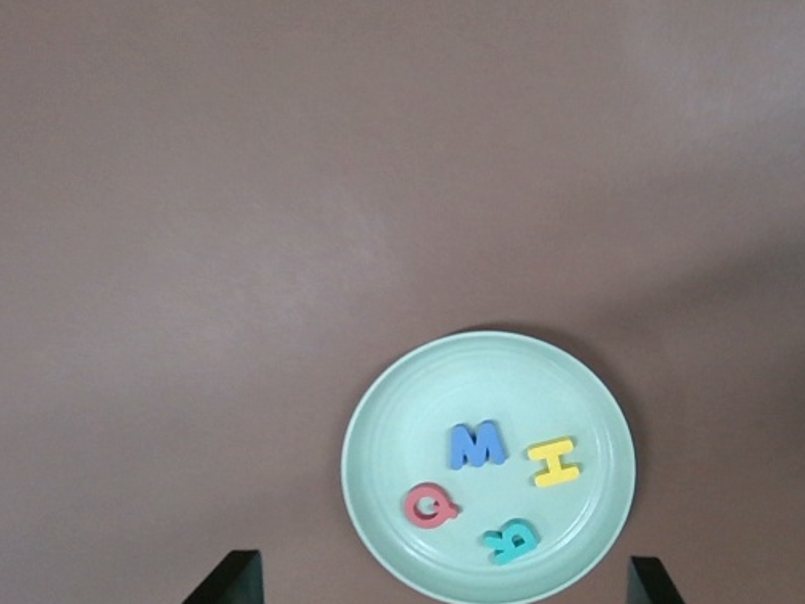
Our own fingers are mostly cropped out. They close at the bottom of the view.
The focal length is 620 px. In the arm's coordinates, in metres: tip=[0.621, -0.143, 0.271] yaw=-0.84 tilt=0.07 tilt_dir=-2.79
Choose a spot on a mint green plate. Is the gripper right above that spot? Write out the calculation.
Mint green plate: pixel (507, 378)
Going straight down, the gripper lands at: (482, 382)
Error right in the image ≈ 0.018 m
Error up in the image ≈ 0.003 m
Image right, in the arm's axes = (cos(yaw), sin(yaw)) = (cos(-0.84), sin(-0.84)) = (0.667, -0.745)
Image up, in the arm's axes = (-sin(yaw), cos(yaw)) = (0.745, 0.667)
Move = error right * image right + error up * image up = 0.018 * (0.667, -0.745) + 0.003 * (0.745, 0.667) = (0.014, -0.011) m
Goal = tip + move = (0.621, -0.143) + (0.014, -0.011) = (0.635, -0.154) m
Distance to move = sqrt(0.014^2 + (-0.011)^2) = 0.018 m
Lined up (within 0.02 m)? 0.018 < 0.02, so yes
